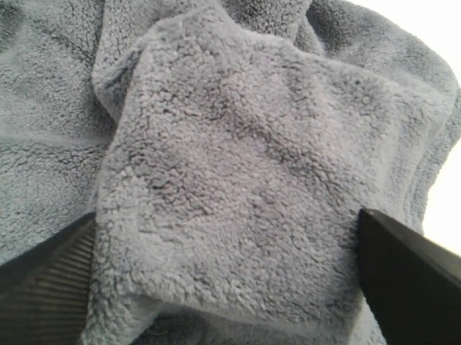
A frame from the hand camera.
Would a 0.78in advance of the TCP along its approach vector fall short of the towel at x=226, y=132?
No.
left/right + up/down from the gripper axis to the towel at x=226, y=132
Left: 0.1in, up: 1.5in.
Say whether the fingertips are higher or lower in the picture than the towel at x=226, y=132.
Lower.
